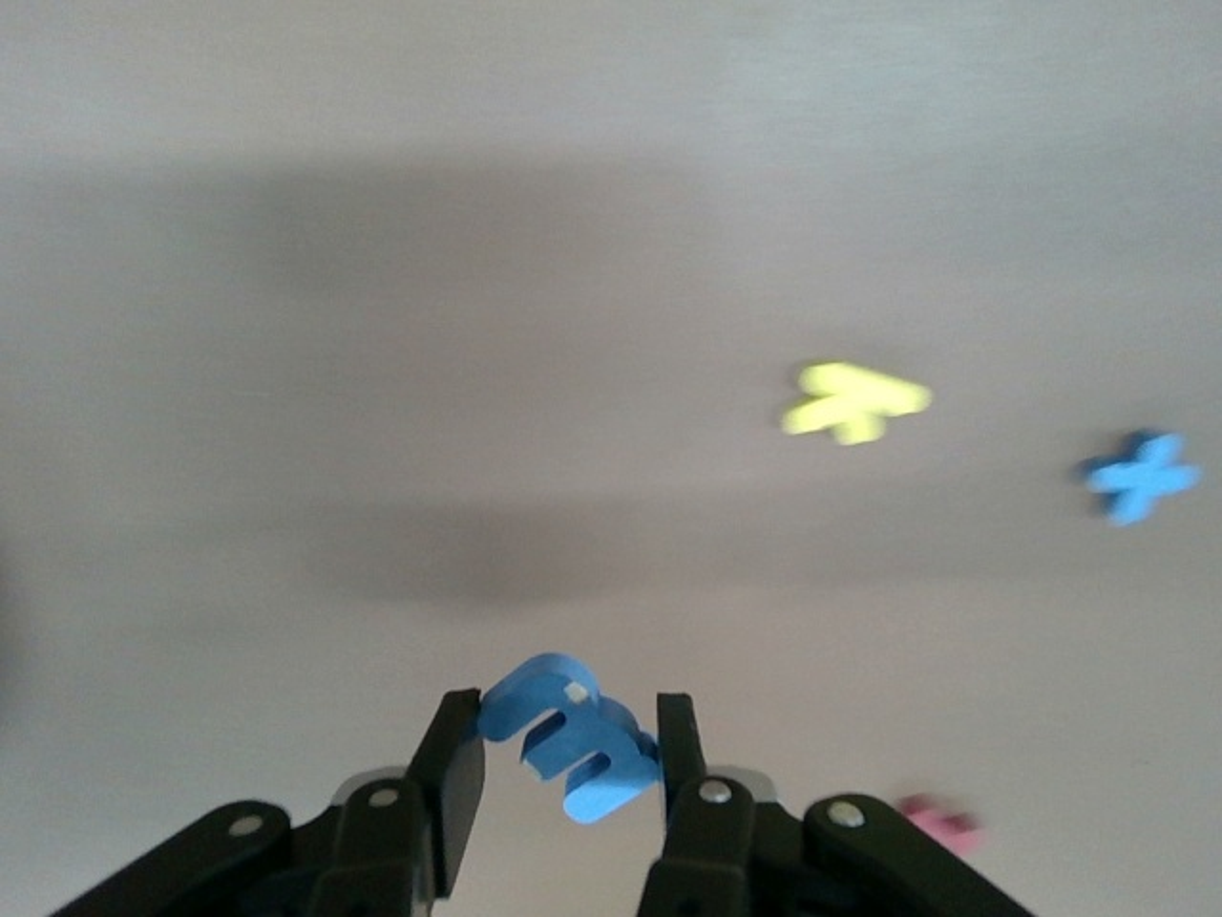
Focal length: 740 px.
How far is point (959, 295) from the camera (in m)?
0.212
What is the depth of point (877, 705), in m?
0.269
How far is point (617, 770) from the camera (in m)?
0.155
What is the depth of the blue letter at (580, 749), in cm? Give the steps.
True size ≈ 3.8 cm
Endpoints: (505, 674), (631, 800)
Apparent size = √((631 - 505)² + (800 - 674)²) = 178 px
Distance from the camera = focal length · true size / apparent size = 740 · 3.8 / 178 = 15.8 cm
